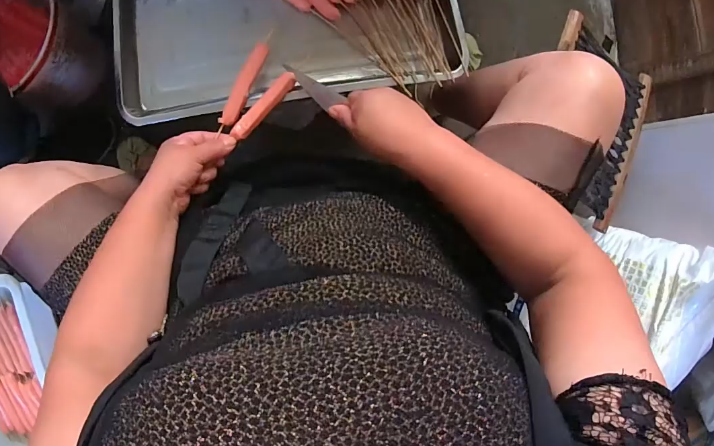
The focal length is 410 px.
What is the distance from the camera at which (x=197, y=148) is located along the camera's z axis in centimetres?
44.1

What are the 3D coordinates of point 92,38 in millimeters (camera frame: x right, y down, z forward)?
(-517, -353, 631)

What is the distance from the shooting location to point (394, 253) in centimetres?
36.3

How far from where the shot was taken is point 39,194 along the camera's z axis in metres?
0.343

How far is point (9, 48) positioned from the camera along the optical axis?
0.463 meters

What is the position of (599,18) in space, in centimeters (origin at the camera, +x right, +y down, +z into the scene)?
(66.1, -50.4, 85.6)

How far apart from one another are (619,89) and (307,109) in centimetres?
48.3

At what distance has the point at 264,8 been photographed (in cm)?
49.6

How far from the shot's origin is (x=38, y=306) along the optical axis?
1.272ft

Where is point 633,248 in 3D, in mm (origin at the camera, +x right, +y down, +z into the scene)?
(517, 64, 646)

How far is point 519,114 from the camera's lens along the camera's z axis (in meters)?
0.442

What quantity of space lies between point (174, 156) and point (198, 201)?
8.2 cm

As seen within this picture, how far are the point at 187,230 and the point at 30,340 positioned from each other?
0.270m

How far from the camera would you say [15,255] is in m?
0.333

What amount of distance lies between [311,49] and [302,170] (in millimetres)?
166

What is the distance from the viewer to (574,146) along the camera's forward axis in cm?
40.0
